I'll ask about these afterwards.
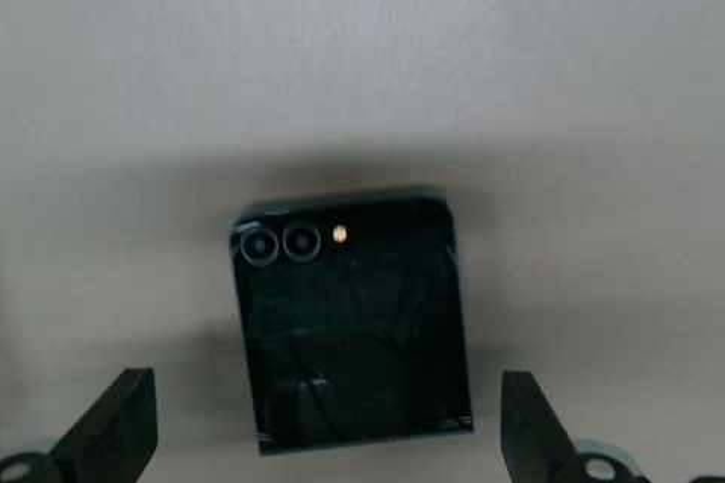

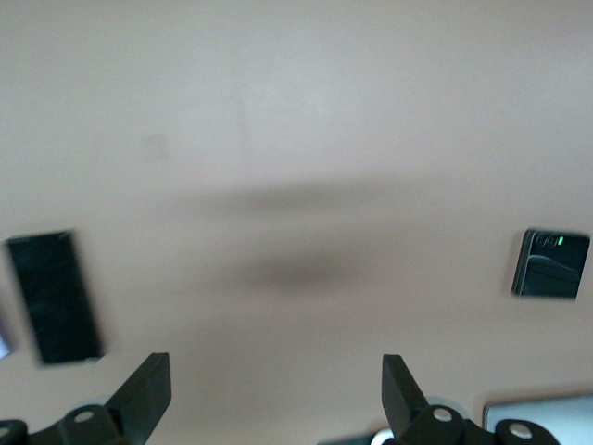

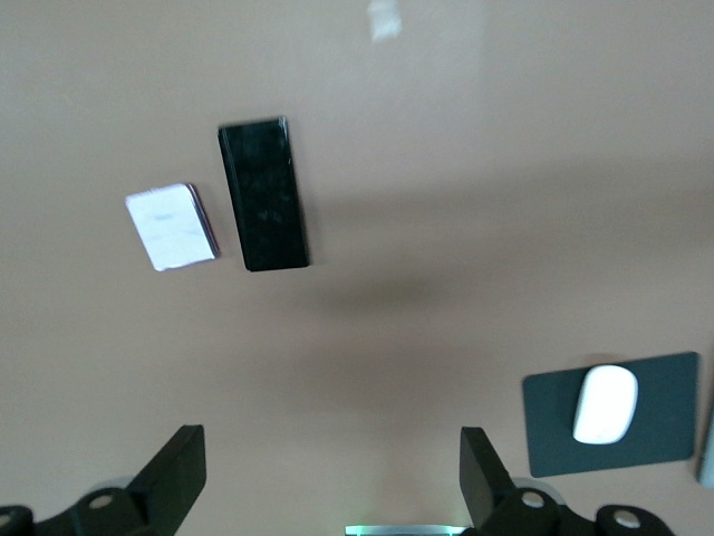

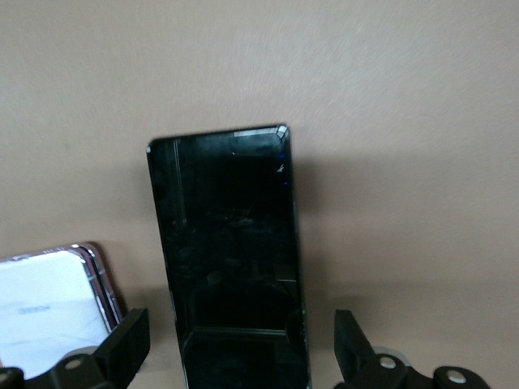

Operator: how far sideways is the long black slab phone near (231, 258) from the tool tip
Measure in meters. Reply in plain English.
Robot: Close to 0.005 metres to the left.
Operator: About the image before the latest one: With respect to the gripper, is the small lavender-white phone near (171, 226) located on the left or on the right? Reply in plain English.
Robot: Going by the photo, left.
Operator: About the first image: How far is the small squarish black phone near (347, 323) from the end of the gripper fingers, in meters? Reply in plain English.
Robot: Around 0.022 metres to the small squarish black phone near (347, 323).
